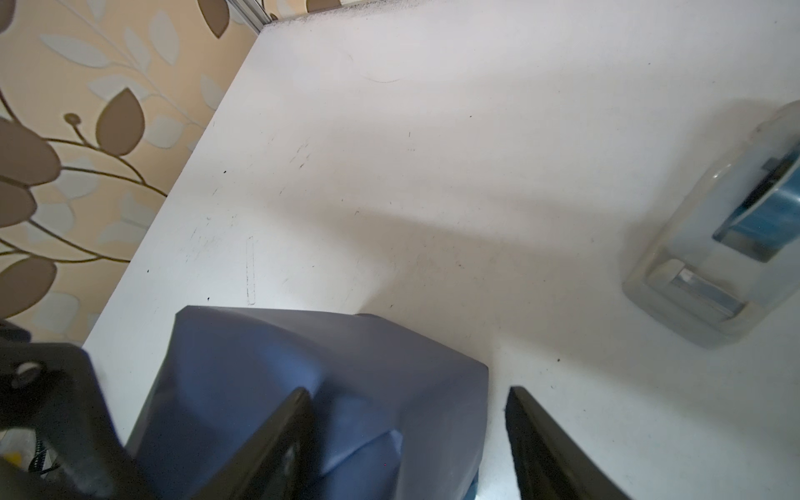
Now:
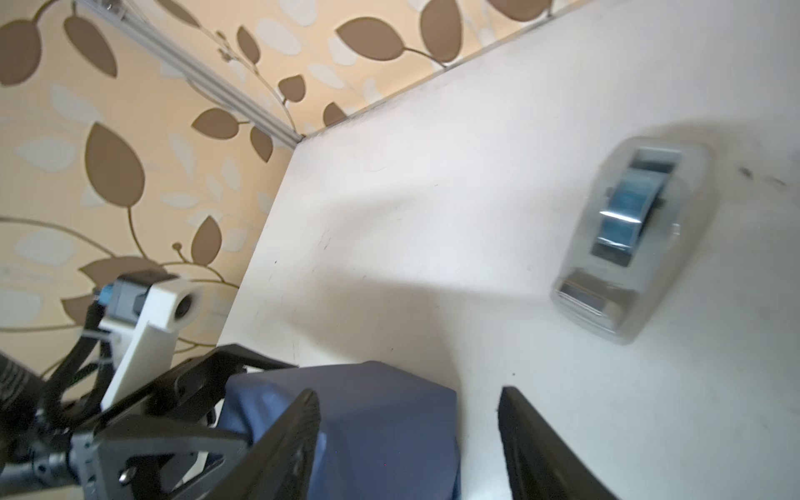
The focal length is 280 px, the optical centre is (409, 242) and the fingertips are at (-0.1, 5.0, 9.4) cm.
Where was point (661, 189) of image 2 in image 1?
out of view
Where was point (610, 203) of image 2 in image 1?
[784, 177]
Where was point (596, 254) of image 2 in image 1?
[721, 240]
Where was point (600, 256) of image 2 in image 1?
[727, 244]
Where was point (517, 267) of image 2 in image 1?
[576, 235]
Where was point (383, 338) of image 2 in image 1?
[381, 290]
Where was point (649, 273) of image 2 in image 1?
[793, 276]
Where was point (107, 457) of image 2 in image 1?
out of view
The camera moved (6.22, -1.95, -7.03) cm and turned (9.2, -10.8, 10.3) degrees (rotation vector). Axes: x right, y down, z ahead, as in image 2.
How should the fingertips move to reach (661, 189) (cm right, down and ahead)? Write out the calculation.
Same point in image 1: out of view, so can't triangulate
Estimated depth ≈ 15.6 cm
Right of the camera ≈ 14.0 cm
Down from the camera ≈ -2.8 cm
Offset = (right, down, depth) − fingertips = (14.0, -2.8, 15.6) − (-0.1, 5.0, 9.4) = (14.1, -7.8, 6.2) cm
Is that point where the fingertips would close? no
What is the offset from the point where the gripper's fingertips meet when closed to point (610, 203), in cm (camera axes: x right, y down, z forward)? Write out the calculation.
Same point in image 1: (784, 177)
Lens distortion: small
Corrected for the turn = (784, 177) rotated by (-9.2, 10.8, -10.3) degrees = (931, 120)
Parallax in x = 931 − 610 = 321 px
Pixels from centre = 931 − 409 = 522 px
Depth = (focal length × move right − pixels from centre × move ahead) ÷ parallax = (280 × 6.22 − 522 × (-7.03)) ÷ 321 = (1741.6 − (-3669.66)) ÷ 321 = 5411.26 ÷ 321 = 16.9 cm
Right of the camera = (x − centre x) × depth ÷ focal length = (610 − 409) × 16.9 ÷ 280 = 12.1 cm
Down from the camera = (y − centre y) × depth ÷ focal length = (203 − 242) × 16.9 ÷ 280 = -2.4 cm
Offset = (right, down, depth) − fingertips = (12.1, -2.4, 16.9) − (-0.1, 5.0, 9.4) = (12.2, -7.4, 7.5) cm
Is that point where the fingertips would close? no
